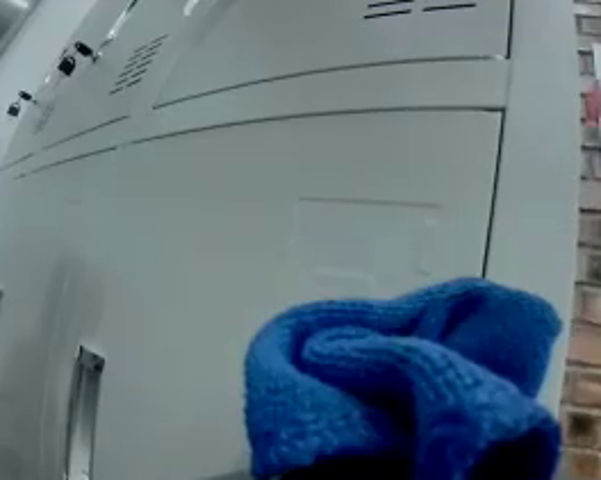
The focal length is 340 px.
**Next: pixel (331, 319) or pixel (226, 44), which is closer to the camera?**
pixel (331, 319)

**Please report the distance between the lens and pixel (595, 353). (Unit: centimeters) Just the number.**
35.3

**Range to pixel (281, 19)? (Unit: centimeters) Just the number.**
23.4

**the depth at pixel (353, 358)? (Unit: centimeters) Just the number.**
7.0

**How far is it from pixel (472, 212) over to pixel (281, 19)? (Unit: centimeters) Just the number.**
20.5

